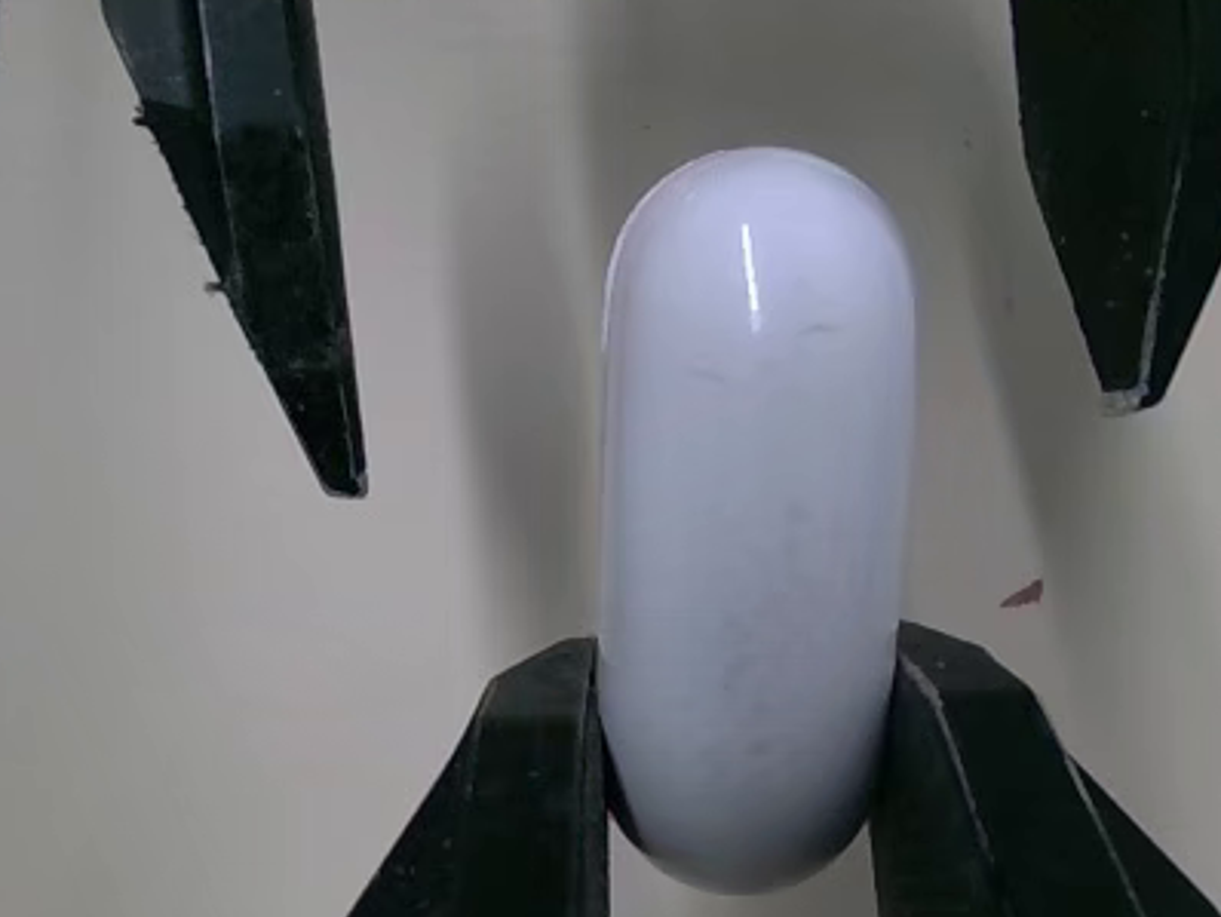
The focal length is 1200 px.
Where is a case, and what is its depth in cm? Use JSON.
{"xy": [756, 495], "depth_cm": 7.3}
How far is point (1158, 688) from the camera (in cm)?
17.1
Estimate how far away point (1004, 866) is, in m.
0.065
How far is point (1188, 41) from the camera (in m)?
0.096
